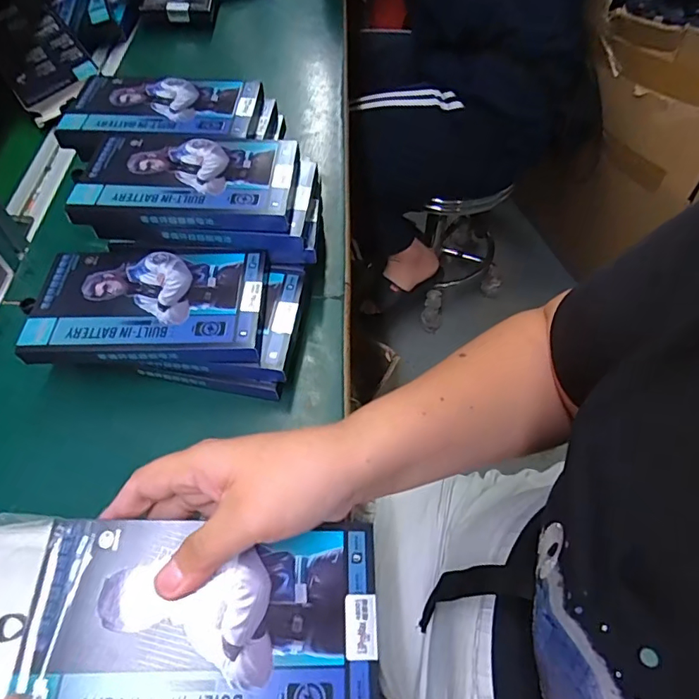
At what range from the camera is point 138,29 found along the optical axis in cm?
71.8

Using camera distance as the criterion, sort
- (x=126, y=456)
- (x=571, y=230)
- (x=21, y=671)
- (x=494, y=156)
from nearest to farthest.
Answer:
(x=21, y=671) < (x=126, y=456) < (x=494, y=156) < (x=571, y=230)

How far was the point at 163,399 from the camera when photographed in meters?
0.38

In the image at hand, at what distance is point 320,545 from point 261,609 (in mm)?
41

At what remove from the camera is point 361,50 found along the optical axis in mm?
1150

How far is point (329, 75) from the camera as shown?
644 mm

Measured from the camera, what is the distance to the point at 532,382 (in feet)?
1.00

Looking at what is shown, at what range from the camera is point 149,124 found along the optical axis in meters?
0.44

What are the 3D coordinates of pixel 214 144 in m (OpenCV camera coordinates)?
(-0.113, -0.171, 0.420)

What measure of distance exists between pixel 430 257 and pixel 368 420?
99.2 centimetres

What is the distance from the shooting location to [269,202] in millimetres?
379

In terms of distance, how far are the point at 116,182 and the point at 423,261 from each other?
0.89 m

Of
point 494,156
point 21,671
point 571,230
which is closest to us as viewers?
point 21,671

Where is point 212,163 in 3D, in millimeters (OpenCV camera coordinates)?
(-110, -149, 405)

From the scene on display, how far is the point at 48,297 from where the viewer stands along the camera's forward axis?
1.212 feet

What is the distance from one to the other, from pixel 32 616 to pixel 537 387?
0.29m

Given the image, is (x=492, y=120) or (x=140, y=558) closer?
(x=140, y=558)

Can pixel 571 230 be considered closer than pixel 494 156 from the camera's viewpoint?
No

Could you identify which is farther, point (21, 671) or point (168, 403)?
point (168, 403)

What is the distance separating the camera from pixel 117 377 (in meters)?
0.39

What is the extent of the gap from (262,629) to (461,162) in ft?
3.13

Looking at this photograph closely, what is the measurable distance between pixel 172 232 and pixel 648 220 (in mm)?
1050

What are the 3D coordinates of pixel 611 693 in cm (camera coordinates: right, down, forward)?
(9.7, 12.8, 18.6)
